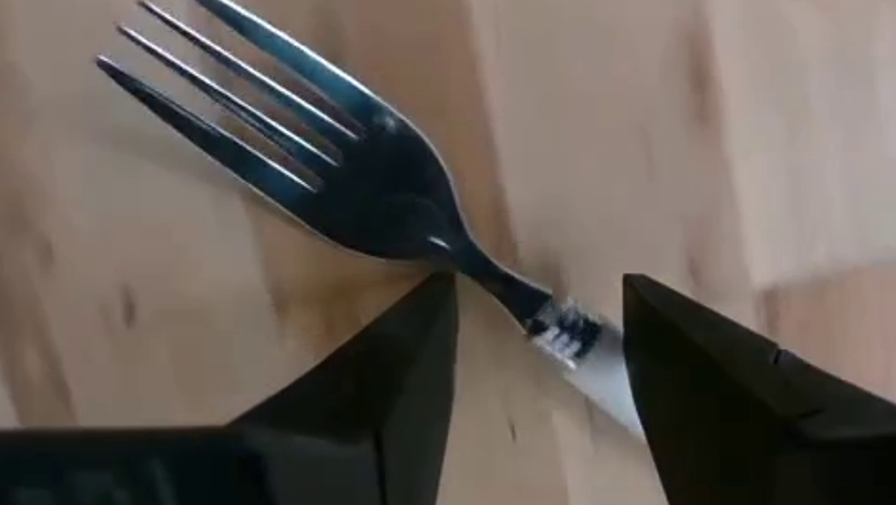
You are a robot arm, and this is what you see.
Q: What is the two-direction offset between the gripper axis and the fork located at column 335, row 160?
A: right 36 millimetres; up 24 millimetres
B: right 36 millimetres; down 24 millimetres
C: left 36 millimetres; up 24 millimetres
D: left 36 millimetres; down 24 millimetres
A: C: left 36 millimetres; up 24 millimetres
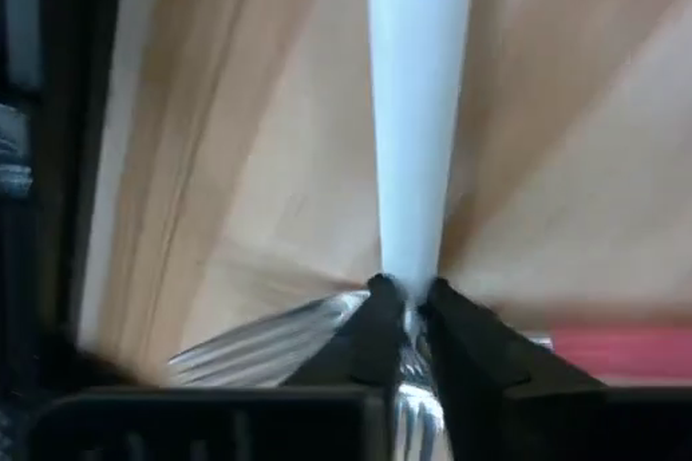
Q: What is the two-direction offset between the gripper axis and the pink-handled fork located at column 669, row 354?
A: left 58 millimetres; down 8 millimetres
B: right 58 millimetres; down 8 millimetres
A: B: right 58 millimetres; down 8 millimetres
